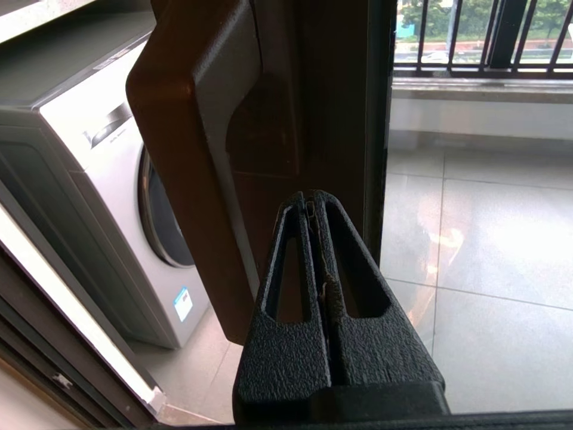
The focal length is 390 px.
Input: Is the spot at pixel (420,227) out past 90 centimeters from the camera?
(A) Yes (B) No
Output: (A) Yes
Input: depth of the spot at pixel (94,269)
(A) 98 centimeters (B) 173 centimeters (C) 32 centimeters (D) 56 centimeters
Output: (A) 98 centimeters
Input: How far does the spot at pixel (428,48) lie from the point of view of this shot?
(A) 169 centimeters (B) 105 centimeters
Output: (A) 169 centimeters
Input: farther from camera: the spot at pixel (468,260) or the spot at pixel (490,164)?
(A) the spot at pixel (468,260) (B) the spot at pixel (490,164)
Output: (B) the spot at pixel (490,164)
Input: Next, the distance between the spot at pixel (94,269) and the spot at pixel (468,260).
(A) 79 centimeters (B) 52 centimeters (C) 178 centimeters (D) 118 centimeters
Output: (D) 118 centimeters
Input: In this picture, how far from the camera is the spot at pixel (510,28)?
(A) 95 centimeters (B) 154 centimeters
Output: (B) 154 centimeters
